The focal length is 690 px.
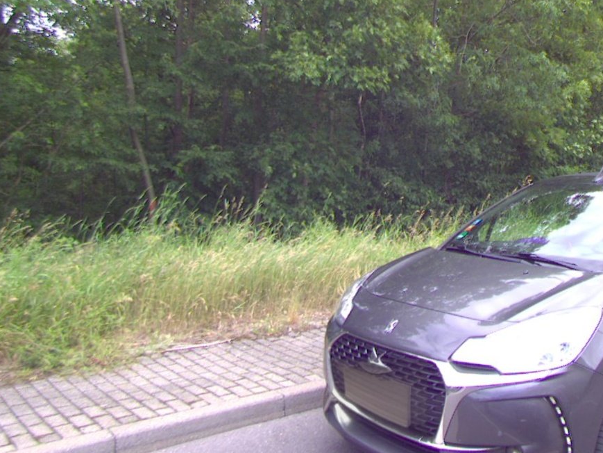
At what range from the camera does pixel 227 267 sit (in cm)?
620

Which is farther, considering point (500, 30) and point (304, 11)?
point (500, 30)

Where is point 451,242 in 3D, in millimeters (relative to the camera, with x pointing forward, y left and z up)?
(4143, -916, -98)

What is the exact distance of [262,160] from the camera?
1311cm

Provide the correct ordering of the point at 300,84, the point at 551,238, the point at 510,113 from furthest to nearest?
the point at 510,113 → the point at 300,84 → the point at 551,238

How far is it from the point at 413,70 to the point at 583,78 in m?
6.13

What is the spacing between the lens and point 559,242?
4219mm

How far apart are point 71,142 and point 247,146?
3.36 meters

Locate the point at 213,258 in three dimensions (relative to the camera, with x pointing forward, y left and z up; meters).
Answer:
(6.19, 0.75, -0.25)

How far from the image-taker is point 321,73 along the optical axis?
12054mm

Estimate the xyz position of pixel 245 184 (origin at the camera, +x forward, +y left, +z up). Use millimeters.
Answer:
(16000, 1247, 938)

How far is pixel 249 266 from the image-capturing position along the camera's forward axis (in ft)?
20.3

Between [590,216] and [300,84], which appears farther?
[300,84]

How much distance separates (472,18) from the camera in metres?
15.1

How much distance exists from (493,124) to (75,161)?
332 inches

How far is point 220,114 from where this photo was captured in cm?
1547

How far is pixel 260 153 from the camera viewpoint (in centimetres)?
1376

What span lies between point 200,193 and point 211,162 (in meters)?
3.61

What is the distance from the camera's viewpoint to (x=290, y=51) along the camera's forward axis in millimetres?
11626

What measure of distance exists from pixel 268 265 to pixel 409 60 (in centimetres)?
667

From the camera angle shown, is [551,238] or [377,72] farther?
[377,72]

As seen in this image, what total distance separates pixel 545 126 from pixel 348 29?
6.93m

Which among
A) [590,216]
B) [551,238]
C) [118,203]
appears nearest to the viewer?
[551,238]
